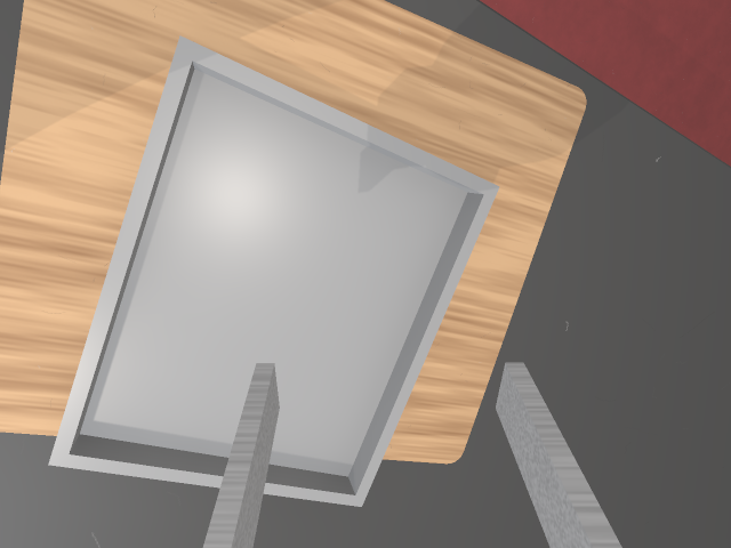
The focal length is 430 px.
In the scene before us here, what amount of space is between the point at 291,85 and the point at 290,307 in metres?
0.111

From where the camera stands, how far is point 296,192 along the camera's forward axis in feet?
0.702

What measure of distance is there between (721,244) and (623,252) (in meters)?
0.088

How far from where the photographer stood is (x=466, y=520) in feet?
1.024

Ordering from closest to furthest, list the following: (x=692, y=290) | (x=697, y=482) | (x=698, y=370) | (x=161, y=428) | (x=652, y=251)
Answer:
(x=161, y=428)
(x=652, y=251)
(x=692, y=290)
(x=698, y=370)
(x=697, y=482)

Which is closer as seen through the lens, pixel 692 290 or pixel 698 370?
pixel 692 290

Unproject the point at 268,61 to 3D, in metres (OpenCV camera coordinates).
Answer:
(-0.045, -0.100, 0.198)

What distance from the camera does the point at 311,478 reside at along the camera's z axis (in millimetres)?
250

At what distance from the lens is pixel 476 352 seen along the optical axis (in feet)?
0.910

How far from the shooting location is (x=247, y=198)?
0.207 m

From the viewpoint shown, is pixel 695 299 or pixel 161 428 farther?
pixel 695 299

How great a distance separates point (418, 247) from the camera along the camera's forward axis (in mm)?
243

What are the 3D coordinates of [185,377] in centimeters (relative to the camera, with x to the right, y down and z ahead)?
(-9.4, 5.4, 21.9)

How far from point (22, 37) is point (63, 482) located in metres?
0.211

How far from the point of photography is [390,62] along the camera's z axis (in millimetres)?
216

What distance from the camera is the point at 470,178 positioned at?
0.737ft

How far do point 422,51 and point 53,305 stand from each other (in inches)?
8.58

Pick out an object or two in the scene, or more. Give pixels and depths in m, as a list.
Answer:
- tray (267, 279): 0.220 m
